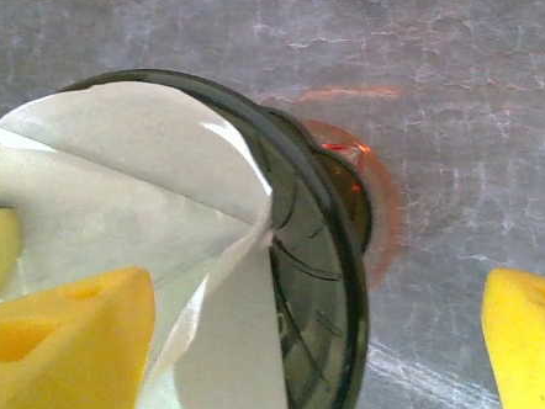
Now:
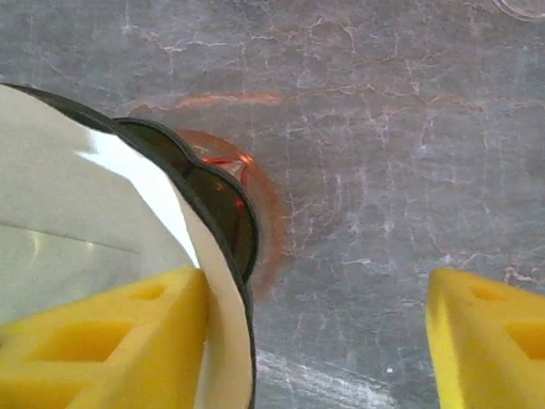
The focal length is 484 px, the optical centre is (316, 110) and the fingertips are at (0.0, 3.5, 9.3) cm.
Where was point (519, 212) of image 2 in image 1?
out of view
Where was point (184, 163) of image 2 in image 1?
[306, 146]
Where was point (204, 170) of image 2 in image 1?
[324, 155]
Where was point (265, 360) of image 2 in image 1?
[378, 343]
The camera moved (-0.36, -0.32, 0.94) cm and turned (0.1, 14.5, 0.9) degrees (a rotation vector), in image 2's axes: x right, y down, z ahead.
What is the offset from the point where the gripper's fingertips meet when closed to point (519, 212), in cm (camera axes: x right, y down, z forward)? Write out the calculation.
Match in image 1: out of view, so can't triangulate
Depth by eye ~ 25.7 cm
Right of the camera = (x - centre x) * depth / focal length = (519 - 316) * 25.7 / 484 = 10.8 cm
Down from the camera = (y - centre y) * depth / focal length = (212 - 110) * 25.7 / 484 = 5.4 cm
From the fingertips = (right, down, depth) - fingertips = (10.8, 5.4, 25.7) - (0.0, 3.5, 9.3) = (10.8, 1.9, 16.4) cm
Would closing now pinch that exact spot? no
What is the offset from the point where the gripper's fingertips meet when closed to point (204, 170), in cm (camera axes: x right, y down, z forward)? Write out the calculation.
Match in image 1: (324, 155)
Lens distortion: small
Without the rotation = (324, 155) rotated by (-0.1, -14.5, -0.9) degrees = (200, 158)
Disparity in y = 158 - 170 = -12 px
Pixels from centre = 158 - 110 = 48 px
Depth = (focal length * move down - pixels from centre * move ahead) / disparity = (484 * (-0.32) - 48 * 0.94) / (-12) = (-154.88 - 45.12) / (-12) = -200 / (-12) = 16.7 cm
Right of the camera = (x - centre x) * depth / focal length = (204 - 316) * 16.7 / 484 = -3.9 cm
Down from the camera = (y - centre y) * depth / focal length = (170 - 110) * 16.7 / 484 = 2.1 cm
From the fingertips = (right, down, depth) - fingertips = (-3.9, 2.1, 16.7) - (0.0, 3.5, 9.3) = (-3.9, -1.4, 7.4) cm
Would closing now pinch that exact spot? no
